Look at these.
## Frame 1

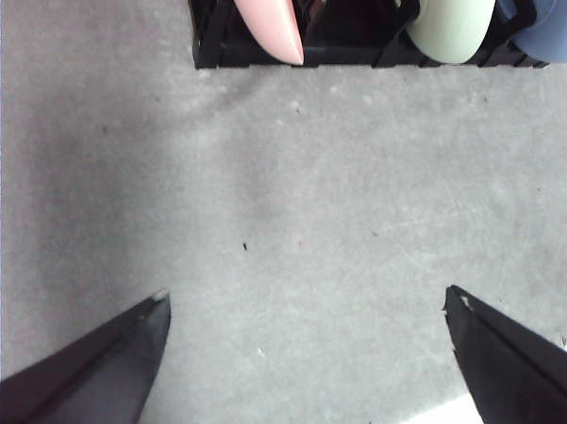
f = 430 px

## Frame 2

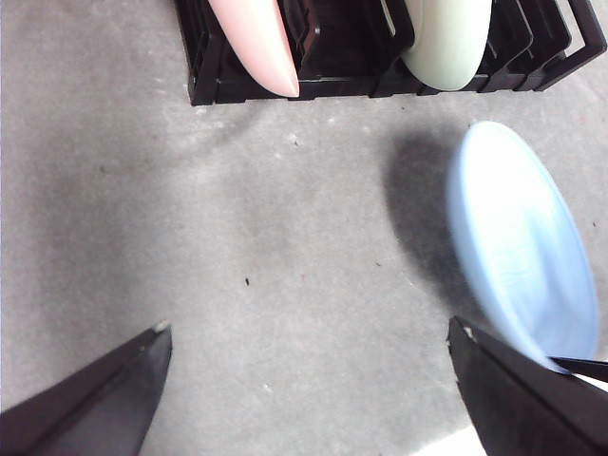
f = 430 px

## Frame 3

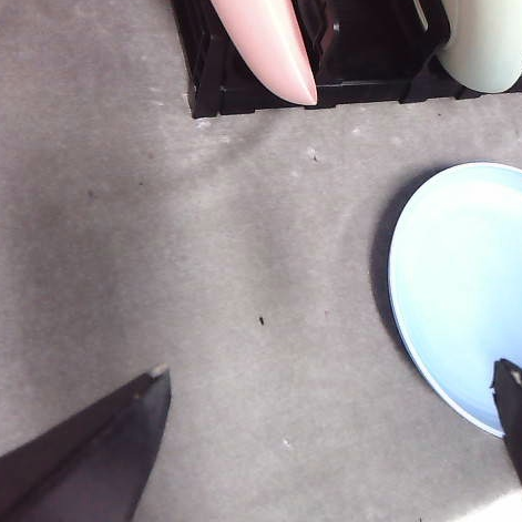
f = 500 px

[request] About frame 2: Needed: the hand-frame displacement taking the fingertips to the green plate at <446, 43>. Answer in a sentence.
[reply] For the tool tip to get to the green plate at <446, 43>, move it 3.6 in to the right, 3.4 in up and 8.4 in forward.
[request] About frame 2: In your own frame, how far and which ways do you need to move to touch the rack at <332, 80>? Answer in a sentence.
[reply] Your fingertips get to the rack at <332, 80> if you move the hand 0.7 in to the right, 2.4 in up and 11.0 in forward.
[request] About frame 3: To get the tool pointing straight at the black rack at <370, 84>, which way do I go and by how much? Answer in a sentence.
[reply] The sideways and vertical offset from the gripper's axis to the black rack at <370, 84> is 1.0 in to the right and 2.4 in up.
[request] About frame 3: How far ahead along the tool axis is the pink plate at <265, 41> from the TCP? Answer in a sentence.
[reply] The gripper's remaining advance to be level with the pink plate at <265, 41> is 6.1 in.
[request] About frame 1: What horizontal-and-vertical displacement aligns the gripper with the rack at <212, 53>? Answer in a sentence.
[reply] The planar move that aligns the end effector with the rack at <212, 53> is 2.8 in to the left and 2.4 in up.
